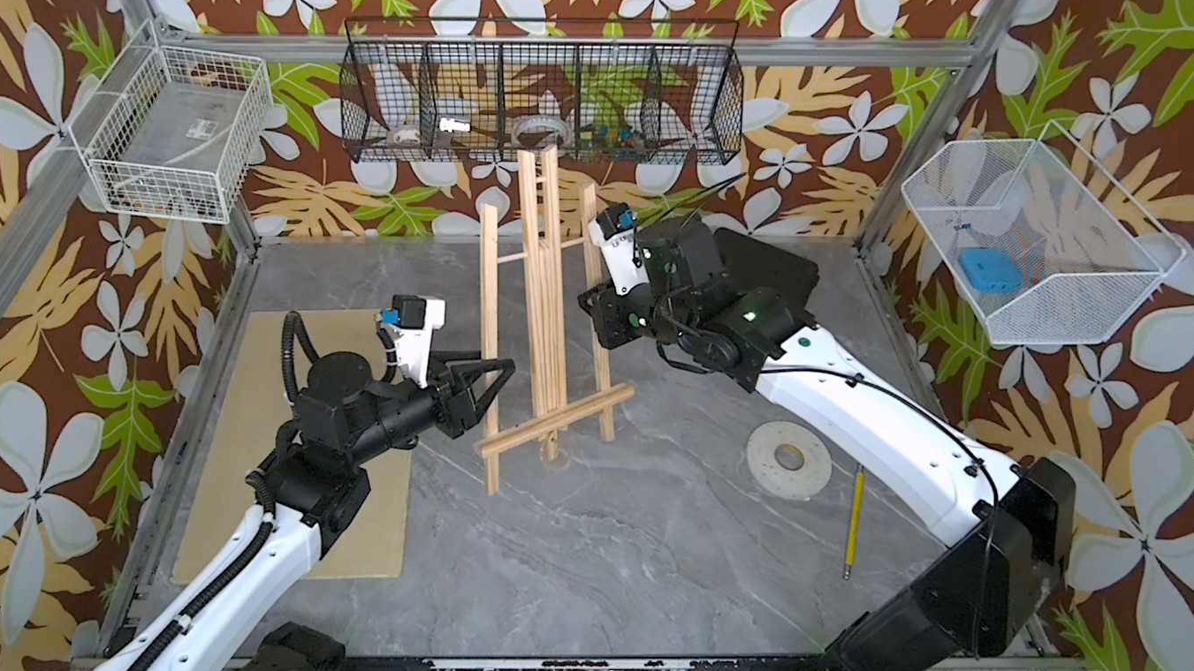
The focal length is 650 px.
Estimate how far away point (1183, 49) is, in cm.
66.0
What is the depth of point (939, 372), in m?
1.065
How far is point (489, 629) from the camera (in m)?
0.810
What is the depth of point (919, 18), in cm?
93.3
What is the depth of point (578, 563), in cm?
85.8
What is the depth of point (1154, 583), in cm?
68.6
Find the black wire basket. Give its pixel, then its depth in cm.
(428, 89), 98.3 cm
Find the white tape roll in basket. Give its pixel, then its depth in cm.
(541, 129), 100.0 cm
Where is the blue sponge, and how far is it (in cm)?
(992, 272), 82.9 cm
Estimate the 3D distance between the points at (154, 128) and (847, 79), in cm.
101.8
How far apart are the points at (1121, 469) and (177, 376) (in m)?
1.263
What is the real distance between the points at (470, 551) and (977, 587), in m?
0.595
